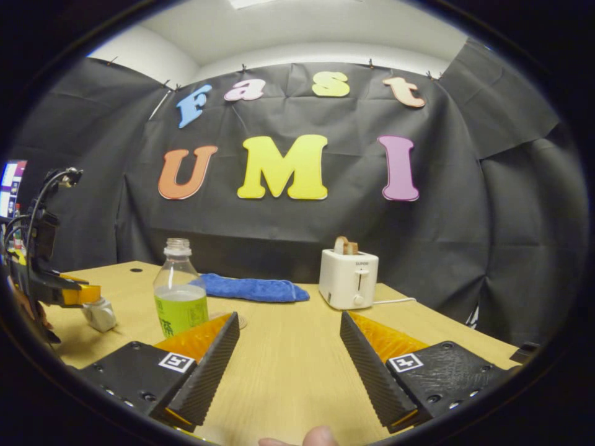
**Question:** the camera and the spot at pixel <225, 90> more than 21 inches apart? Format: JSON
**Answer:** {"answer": true}

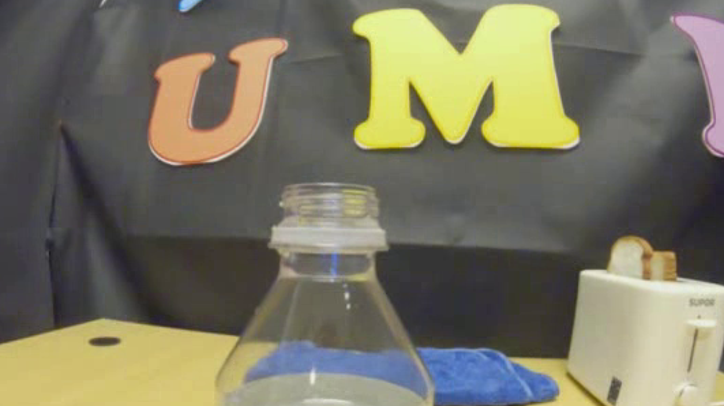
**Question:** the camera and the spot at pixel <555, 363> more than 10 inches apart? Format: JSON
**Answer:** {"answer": true}

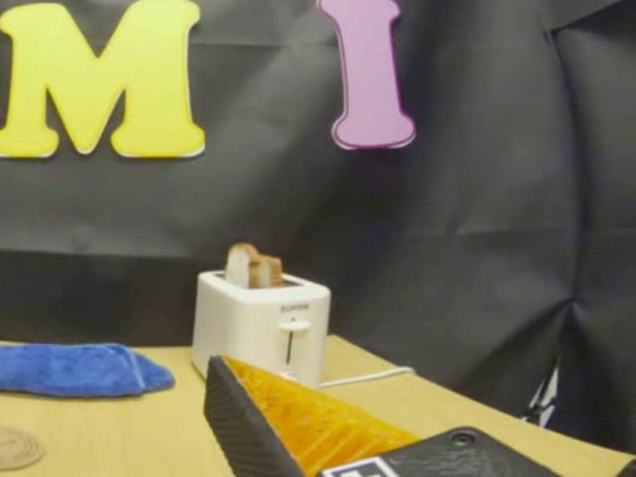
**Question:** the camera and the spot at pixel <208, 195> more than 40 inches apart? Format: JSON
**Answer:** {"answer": false}

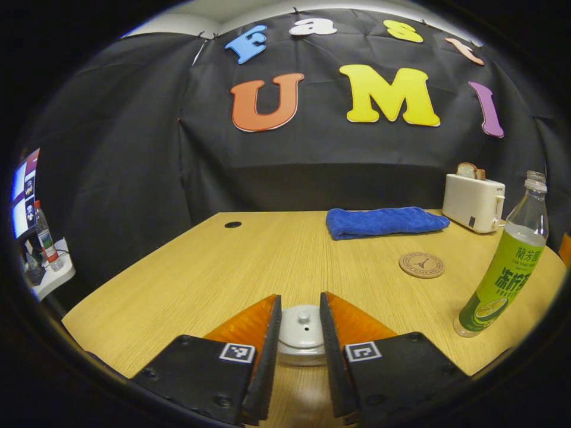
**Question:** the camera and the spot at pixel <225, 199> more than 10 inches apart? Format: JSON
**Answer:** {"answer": true}

